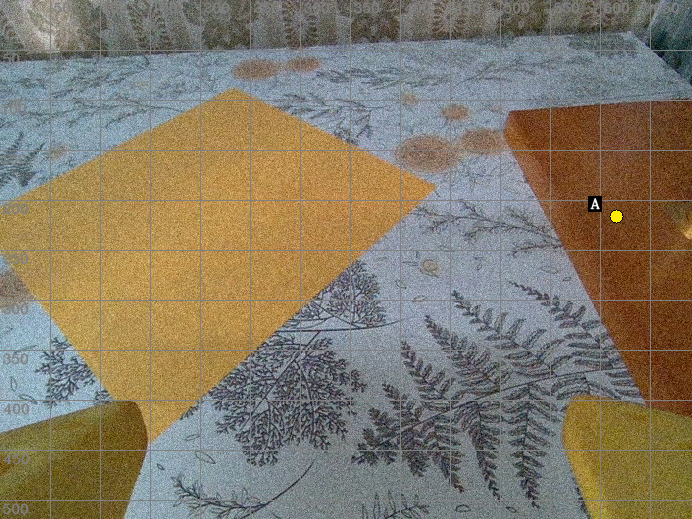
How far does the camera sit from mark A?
0.216m

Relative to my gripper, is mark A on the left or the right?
right

